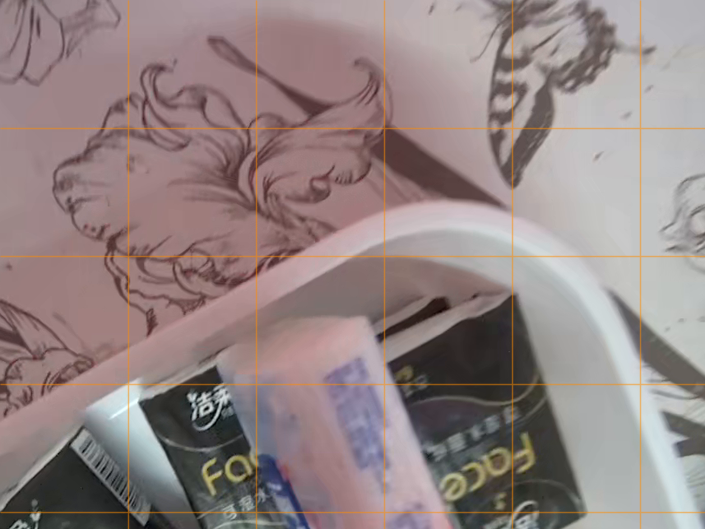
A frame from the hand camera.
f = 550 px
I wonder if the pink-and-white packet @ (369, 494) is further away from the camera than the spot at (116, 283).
no
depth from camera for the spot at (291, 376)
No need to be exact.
Estimated at 4 in.
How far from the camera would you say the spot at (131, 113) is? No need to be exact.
The depth is 7 in.
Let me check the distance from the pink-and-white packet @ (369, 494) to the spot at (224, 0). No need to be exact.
Somewhere around 6 in.
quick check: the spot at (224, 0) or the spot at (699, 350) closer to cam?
Should be the spot at (224, 0).
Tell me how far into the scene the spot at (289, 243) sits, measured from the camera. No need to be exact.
It's about 7 in away.
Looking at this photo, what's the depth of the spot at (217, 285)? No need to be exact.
Estimated at 7 in.
